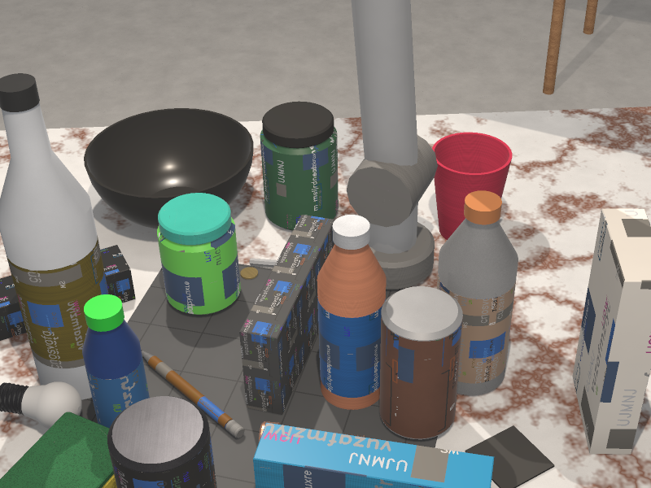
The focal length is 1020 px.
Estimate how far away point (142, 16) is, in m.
3.014
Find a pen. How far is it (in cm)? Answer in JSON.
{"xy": [194, 395], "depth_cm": 90.9}
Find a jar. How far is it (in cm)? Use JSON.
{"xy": [299, 163], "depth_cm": 106.2}
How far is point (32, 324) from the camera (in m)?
0.875
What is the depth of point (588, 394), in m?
0.865
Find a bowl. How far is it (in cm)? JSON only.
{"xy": [168, 160], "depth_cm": 120.2}
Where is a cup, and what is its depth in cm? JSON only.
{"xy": [460, 184], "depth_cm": 103.9}
